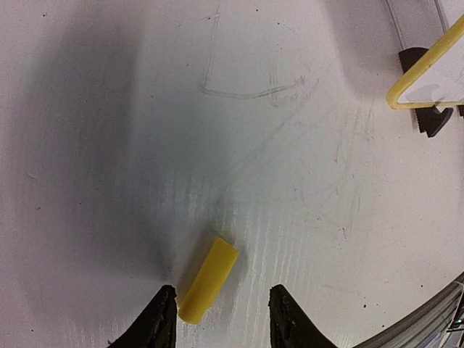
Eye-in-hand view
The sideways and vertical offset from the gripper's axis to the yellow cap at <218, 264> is 0.4cm to the left and 0.5cm up.
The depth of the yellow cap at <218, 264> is 10.4cm.
